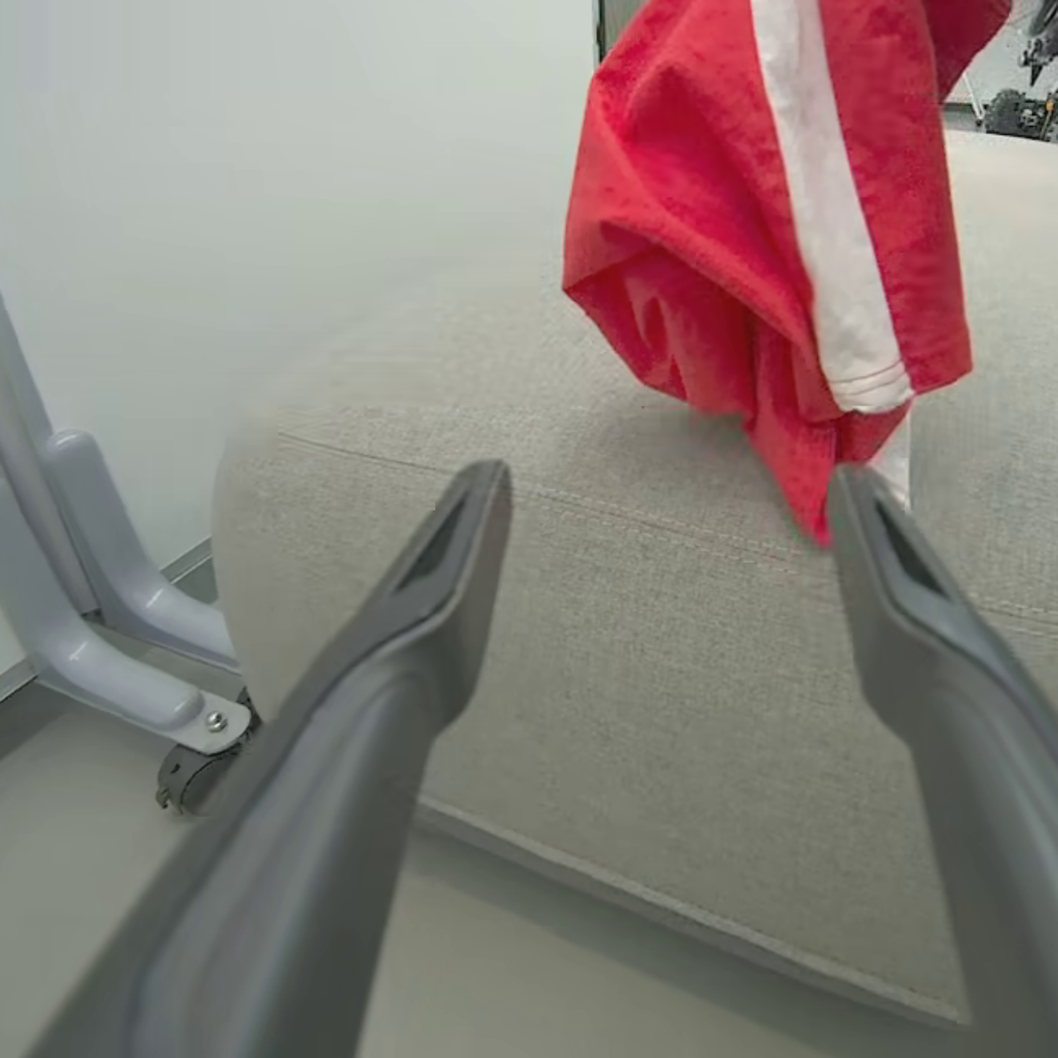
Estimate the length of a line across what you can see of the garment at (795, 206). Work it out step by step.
Physical size ≈ 13.8 cm
Endpoints: (574, 182), (952, 224)
Apparent size = √((952 - 574)² + (224 - 182)²) = 380 px
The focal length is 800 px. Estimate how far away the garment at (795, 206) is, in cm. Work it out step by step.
Distance = focal length · physical size / apparent size = 800 · 13.8 / 380 = 29.1 cm
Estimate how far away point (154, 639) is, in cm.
65.6
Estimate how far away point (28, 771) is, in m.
0.615
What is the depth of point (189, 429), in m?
0.726
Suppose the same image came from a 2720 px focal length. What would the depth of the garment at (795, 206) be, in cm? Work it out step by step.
Distance = focal length · physical size / apparent size = 2720 · 13.8 / 380 = 98.8 cm
